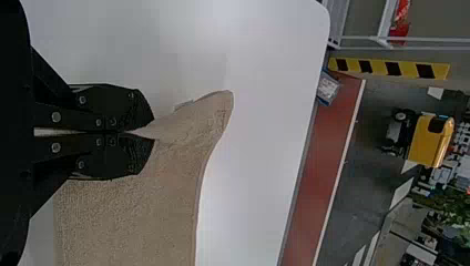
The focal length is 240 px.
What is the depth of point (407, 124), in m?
3.714
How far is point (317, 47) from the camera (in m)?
0.439
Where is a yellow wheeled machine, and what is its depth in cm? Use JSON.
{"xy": [420, 133], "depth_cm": 351.7}
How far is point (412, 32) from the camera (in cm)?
161.8
